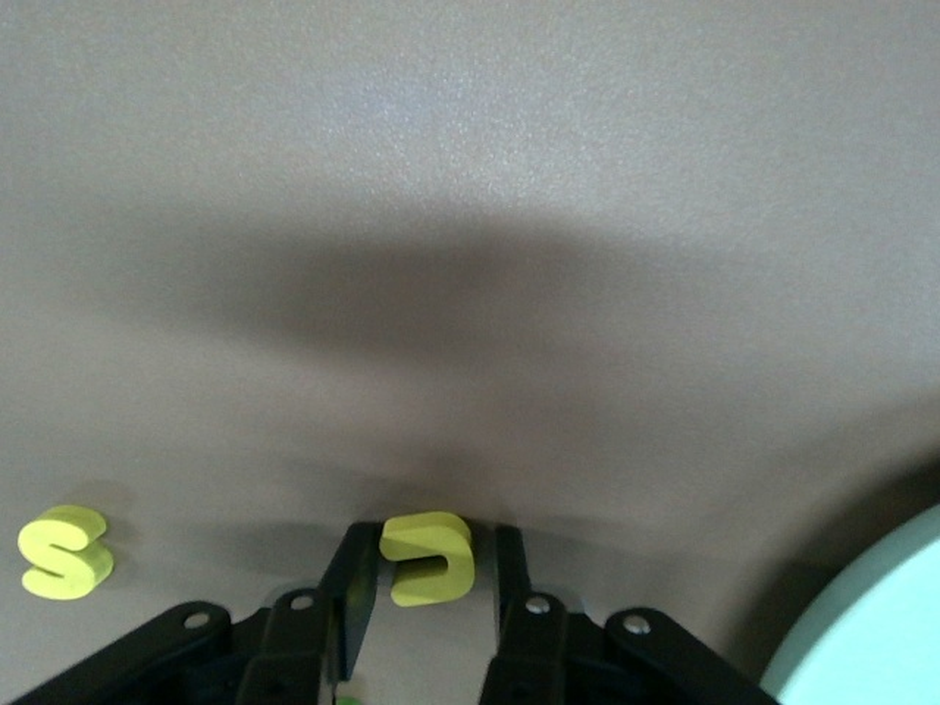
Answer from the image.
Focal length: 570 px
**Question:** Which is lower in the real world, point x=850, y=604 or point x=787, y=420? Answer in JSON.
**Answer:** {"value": "point x=787, y=420"}

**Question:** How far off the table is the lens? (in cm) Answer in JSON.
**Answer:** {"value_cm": 13.9}

